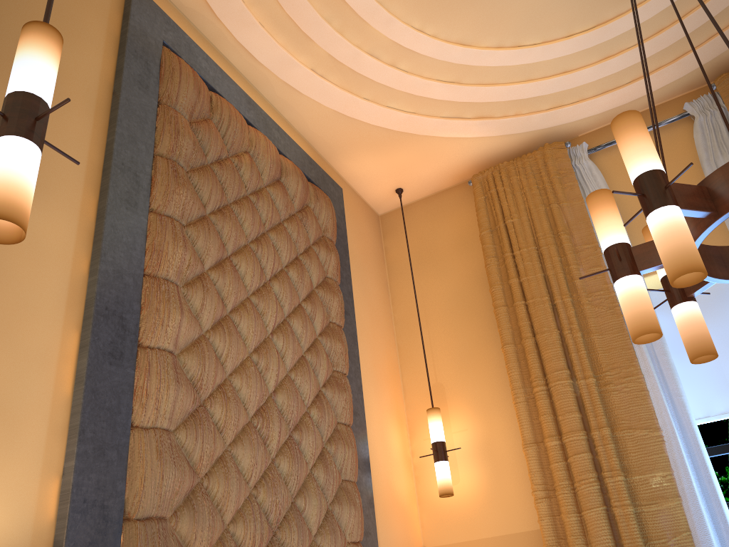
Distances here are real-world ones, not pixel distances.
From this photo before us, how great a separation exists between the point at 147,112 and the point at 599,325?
271cm

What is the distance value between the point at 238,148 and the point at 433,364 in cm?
200

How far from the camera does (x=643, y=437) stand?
11.1ft

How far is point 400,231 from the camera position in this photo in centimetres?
492

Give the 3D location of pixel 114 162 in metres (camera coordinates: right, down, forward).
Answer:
(-0.96, -0.47, 2.42)

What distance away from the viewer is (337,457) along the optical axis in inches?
124

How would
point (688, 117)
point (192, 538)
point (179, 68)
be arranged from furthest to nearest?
1. point (688, 117)
2. point (179, 68)
3. point (192, 538)

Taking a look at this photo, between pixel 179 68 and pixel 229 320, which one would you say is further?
pixel 179 68

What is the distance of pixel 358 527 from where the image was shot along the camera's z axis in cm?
308

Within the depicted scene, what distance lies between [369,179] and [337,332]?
5.08 feet

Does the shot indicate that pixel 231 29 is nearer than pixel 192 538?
No

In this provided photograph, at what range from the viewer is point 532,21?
358 cm

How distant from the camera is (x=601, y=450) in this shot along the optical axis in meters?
3.41

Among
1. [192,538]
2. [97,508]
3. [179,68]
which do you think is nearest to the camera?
[97,508]

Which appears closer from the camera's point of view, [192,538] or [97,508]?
[97,508]

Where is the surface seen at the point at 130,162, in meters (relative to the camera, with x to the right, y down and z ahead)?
(-0.93, -0.49, 2.50)

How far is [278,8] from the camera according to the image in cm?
335

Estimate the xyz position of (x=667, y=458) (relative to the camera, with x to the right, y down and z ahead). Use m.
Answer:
(1.58, 0.89, 3.29)

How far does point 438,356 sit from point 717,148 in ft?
7.12

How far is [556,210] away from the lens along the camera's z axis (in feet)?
13.5

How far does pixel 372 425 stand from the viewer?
3790 millimetres

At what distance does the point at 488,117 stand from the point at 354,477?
2.49 metres

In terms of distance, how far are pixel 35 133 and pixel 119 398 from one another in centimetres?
107
